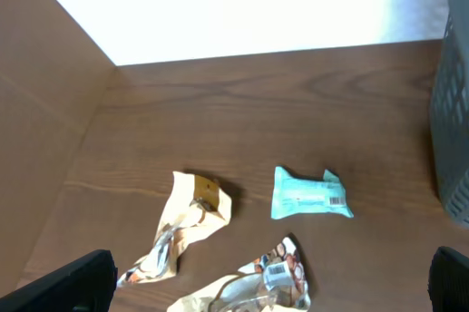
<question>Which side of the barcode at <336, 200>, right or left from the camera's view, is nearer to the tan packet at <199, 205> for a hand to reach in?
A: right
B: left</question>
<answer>B</answer>
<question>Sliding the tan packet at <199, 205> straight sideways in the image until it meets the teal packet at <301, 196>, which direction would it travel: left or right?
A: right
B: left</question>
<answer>A</answer>
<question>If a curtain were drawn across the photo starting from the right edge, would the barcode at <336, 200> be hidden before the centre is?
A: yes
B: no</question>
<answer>A</answer>
